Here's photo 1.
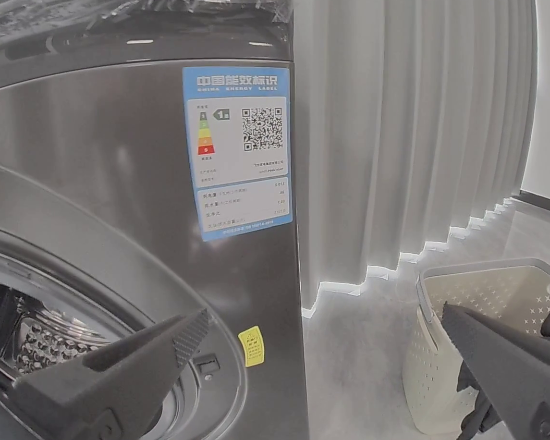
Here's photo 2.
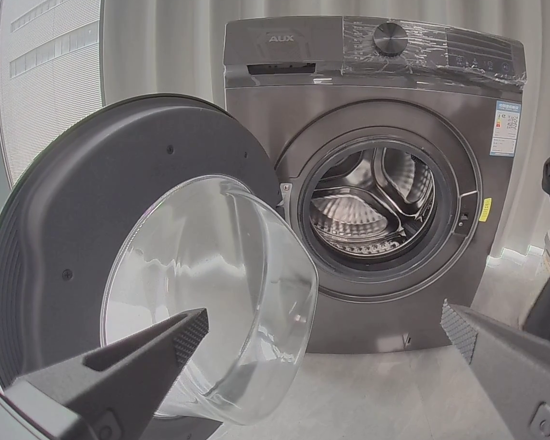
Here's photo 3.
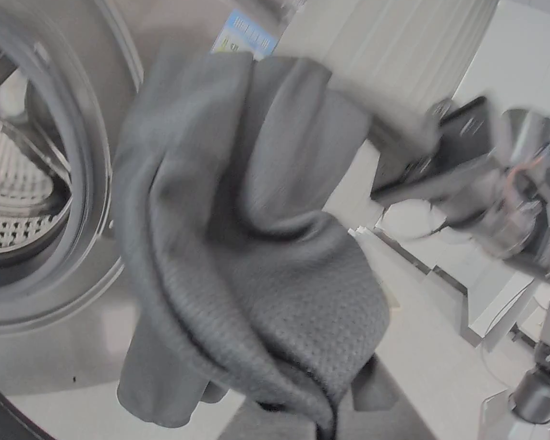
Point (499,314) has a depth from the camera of 1155 millimetres.
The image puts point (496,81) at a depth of 1538 millimetres.
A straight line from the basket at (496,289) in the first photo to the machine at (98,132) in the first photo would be 782 millimetres long.
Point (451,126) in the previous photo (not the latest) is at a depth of 360 millimetres.
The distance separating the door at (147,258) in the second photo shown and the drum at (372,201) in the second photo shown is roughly 697 millimetres.
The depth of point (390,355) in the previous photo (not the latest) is 653 millimetres.
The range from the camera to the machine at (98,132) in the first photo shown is 123 millimetres.
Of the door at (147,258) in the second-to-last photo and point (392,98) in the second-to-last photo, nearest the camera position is the door at (147,258) in the second-to-last photo.
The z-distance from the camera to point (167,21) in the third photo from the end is 107 millimetres.
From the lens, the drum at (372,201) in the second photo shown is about 755 millimetres away.
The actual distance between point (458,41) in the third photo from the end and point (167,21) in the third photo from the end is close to 1177 millimetres.
